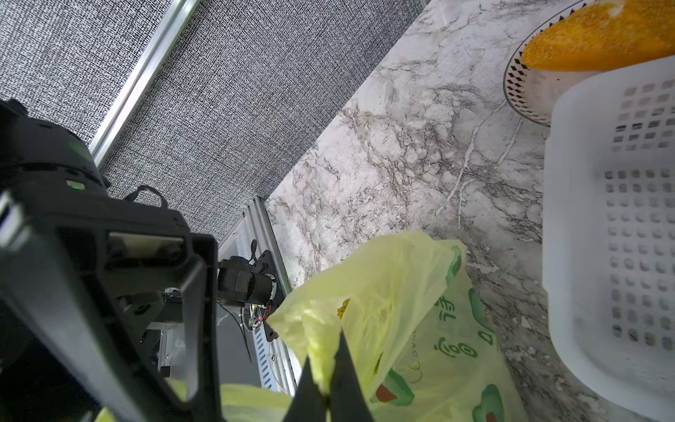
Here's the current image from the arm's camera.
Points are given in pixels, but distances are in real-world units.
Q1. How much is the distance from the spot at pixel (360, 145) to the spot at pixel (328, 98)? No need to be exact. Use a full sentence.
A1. The spot at pixel (328, 98) lies at a distance from the spot at pixel (360, 145) of about 235 mm.

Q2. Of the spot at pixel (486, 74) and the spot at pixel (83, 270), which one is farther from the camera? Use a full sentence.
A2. Between the spot at pixel (83, 270) and the spot at pixel (486, 74), the more distant from the lens is the spot at pixel (486, 74).

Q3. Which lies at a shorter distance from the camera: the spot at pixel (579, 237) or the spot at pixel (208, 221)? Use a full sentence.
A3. Of the spot at pixel (579, 237) and the spot at pixel (208, 221), the one in front from the camera's view is the spot at pixel (579, 237).

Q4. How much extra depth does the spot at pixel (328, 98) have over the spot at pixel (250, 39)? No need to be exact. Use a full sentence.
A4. The additional distance from the camera to the spot at pixel (328, 98), beyond the spot at pixel (250, 39), is 160 mm.

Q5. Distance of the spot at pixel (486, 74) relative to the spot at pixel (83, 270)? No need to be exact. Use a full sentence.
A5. The actual distance between the spot at pixel (83, 270) and the spot at pixel (486, 74) is close to 566 mm.

